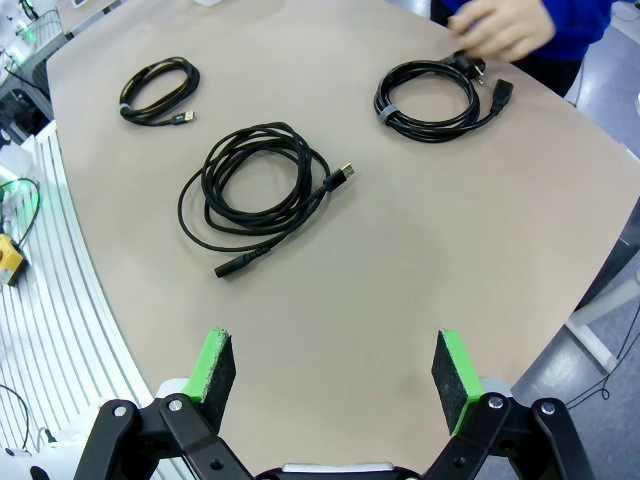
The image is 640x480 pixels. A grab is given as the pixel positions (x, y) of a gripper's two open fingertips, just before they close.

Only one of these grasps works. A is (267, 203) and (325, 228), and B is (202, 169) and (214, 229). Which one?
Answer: A

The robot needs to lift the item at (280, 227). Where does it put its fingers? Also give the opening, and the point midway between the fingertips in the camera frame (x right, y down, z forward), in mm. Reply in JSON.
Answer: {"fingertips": [[199, 222], [237, 200]], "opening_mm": 46, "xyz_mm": [-107, -38, 372]}

